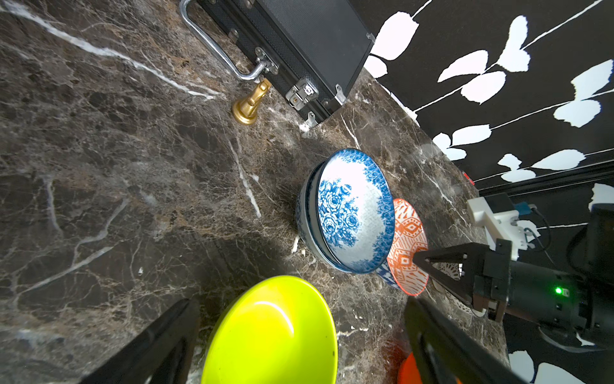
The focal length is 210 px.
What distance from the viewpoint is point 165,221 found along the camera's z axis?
18.1 cm

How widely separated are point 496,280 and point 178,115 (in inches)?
14.22

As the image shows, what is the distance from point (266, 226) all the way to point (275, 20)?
0.21 metres

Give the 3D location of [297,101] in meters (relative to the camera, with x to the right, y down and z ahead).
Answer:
(-0.005, -0.105, 0.286)

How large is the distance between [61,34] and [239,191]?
181 millimetres

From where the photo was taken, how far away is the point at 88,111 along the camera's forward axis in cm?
16.8

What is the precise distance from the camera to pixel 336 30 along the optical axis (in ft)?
1.01

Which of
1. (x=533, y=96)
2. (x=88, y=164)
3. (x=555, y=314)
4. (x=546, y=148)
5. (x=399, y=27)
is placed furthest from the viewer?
(x=546, y=148)

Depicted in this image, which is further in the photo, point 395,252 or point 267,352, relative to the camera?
point 395,252

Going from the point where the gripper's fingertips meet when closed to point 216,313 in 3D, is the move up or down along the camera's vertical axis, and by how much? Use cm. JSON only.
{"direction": "down", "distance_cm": 5.2}

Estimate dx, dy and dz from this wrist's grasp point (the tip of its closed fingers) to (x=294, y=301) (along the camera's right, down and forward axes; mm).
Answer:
(-7, 50, 104)

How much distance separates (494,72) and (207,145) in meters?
0.60

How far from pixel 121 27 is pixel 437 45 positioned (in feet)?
1.73

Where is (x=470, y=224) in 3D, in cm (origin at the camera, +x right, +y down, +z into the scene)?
(48.8, 10.2, 61.9)

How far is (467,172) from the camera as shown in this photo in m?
0.73

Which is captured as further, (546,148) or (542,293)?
(546,148)

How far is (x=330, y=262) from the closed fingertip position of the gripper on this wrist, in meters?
0.11

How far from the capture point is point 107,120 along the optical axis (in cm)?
17.4

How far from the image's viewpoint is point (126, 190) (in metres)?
0.17

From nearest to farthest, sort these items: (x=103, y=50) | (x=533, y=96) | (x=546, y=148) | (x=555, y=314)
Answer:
(x=103, y=50), (x=555, y=314), (x=533, y=96), (x=546, y=148)

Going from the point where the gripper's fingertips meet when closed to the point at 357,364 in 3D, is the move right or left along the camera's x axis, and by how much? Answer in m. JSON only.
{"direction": "right", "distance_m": 0.067}

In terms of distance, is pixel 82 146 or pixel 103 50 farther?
pixel 103 50

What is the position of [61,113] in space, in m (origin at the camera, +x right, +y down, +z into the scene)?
(-0.178, -0.050, 0.159)

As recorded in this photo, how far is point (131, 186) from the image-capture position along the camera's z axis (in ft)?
0.57

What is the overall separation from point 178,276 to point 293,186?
0.15 metres

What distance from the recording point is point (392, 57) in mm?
482

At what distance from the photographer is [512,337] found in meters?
0.61
